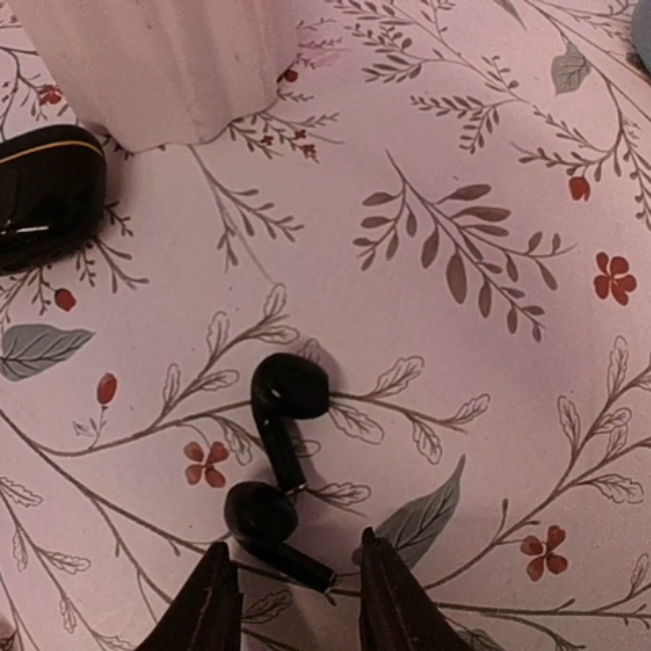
Making a two-panel strip of the glossy black earbud located at 288,385 and the white vase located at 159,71 arranged as they are in the photo, which panel goes on the right, the glossy black earbud located at 288,385 or the white vase? Answer: the glossy black earbud
To slide the white vase to the nearest side edge of the photo, which way should it move, left or right? Answer: left
